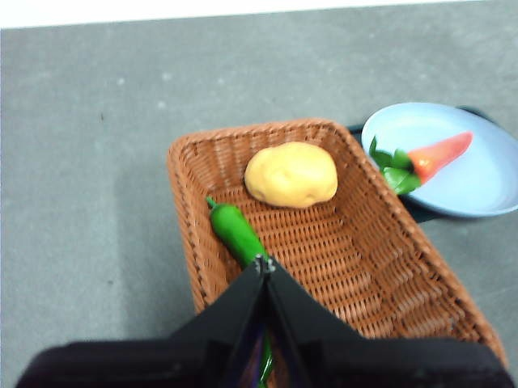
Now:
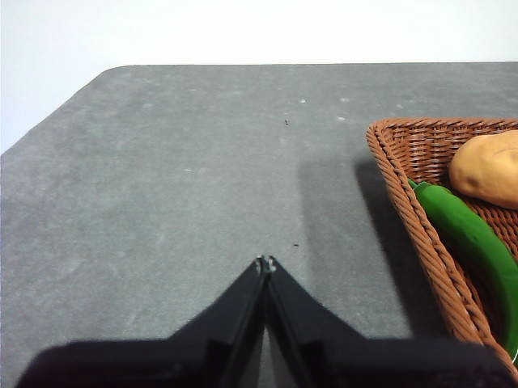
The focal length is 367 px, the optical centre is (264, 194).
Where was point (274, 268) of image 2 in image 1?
on the gripper
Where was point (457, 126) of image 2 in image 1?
[252, 134]
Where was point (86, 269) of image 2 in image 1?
out of view
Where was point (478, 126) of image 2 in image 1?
[269, 132]
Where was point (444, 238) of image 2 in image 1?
[234, 257]
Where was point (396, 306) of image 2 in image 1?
hidden
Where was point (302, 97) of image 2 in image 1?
[120, 75]
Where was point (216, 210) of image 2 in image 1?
[25, 256]
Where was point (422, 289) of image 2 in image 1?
hidden
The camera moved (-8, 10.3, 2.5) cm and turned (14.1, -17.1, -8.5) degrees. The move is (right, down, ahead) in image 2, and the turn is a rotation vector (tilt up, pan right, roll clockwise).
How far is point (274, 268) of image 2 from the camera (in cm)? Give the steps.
Same point in image 1: it moves with the camera, so can't triangulate
Estimated depth ≈ 11.9 cm
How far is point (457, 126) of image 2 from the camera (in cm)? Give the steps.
Same point in image 1: (252, 134)
Lens distortion: small
Corrected for the turn = (252, 134) rotated by (-14.1, 17.1, 8.5) degrees = (366, 232)
Parallax in y = 232 - 126 = 106 px
Pixels from centre = 232 - 194 = 38 px
Depth = (focal length * move down - pixels from centre * move ahead) / parallax = (367 * 10.3 - 38 * 2.5) / 106 = (3780.1 - 95) / 106 = 3685.1 / 106 = 34.8 cm
